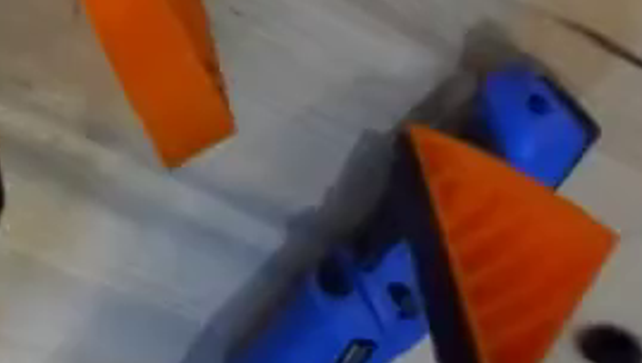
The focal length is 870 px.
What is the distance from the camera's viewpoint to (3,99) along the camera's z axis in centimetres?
28.2

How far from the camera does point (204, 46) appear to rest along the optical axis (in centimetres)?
22.1

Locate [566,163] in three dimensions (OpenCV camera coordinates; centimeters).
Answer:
(8.0, -0.7, 30.8)

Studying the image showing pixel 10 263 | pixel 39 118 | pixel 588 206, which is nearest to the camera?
pixel 39 118

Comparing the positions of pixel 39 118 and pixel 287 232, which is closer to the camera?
pixel 39 118

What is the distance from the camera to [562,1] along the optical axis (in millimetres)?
312

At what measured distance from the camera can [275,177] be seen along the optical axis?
327 mm

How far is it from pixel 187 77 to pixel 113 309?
0.561ft

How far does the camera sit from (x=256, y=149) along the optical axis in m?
0.318

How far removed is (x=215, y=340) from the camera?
0.369 meters

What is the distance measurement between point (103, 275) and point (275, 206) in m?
0.073

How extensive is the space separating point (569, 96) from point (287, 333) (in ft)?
0.427

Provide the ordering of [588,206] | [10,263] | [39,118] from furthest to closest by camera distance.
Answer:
[588,206] > [10,263] > [39,118]

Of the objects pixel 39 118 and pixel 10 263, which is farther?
pixel 10 263

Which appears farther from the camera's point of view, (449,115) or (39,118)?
(449,115)

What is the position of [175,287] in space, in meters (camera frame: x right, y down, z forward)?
(-0.058, 0.043, 0.348)

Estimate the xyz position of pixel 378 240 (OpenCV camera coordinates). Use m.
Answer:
(0.019, 0.020, 0.319)

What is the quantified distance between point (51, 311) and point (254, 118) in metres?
0.116

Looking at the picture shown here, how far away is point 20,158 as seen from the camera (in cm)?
29.6

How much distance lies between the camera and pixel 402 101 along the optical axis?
32.0cm

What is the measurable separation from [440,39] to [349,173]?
0.060m

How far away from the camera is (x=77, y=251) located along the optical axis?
326 millimetres
